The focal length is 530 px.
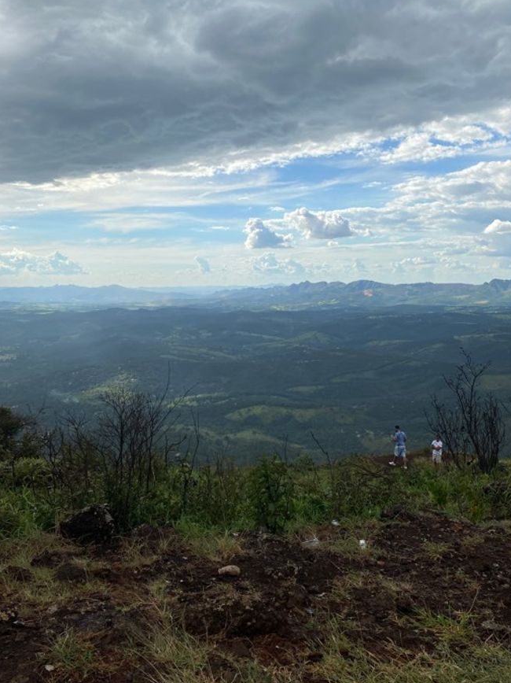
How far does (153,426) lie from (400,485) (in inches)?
179

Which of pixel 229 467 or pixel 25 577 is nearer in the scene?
pixel 25 577

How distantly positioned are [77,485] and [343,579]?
155 inches

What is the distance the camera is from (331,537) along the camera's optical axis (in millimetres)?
6607

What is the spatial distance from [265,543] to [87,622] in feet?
7.76

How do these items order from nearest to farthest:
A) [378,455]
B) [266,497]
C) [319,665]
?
[319,665]
[266,497]
[378,455]

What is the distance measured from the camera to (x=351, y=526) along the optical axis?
7.19 metres

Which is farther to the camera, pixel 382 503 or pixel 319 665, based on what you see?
pixel 382 503

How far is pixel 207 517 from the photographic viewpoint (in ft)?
23.1

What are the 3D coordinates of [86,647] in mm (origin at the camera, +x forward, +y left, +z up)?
(3506, 1130, -2053)

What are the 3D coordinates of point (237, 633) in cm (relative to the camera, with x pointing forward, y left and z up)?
(388, 13, -213)

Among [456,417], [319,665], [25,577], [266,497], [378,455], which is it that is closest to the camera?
[319,665]

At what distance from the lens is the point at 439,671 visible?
10.3 ft

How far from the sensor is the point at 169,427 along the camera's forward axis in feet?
33.1

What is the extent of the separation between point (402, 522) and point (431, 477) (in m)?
4.36

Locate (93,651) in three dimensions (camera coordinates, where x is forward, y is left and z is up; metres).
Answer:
(3.46, 1.07, -2.05)

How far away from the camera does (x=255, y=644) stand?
3.77 m

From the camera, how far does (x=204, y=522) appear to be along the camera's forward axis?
6.91m

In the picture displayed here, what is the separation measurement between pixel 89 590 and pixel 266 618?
1.61 m

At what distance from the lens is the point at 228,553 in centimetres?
544

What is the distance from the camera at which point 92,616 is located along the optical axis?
397 centimetres

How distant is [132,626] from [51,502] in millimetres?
3699

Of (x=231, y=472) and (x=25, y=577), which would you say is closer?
(x=25, y=577)
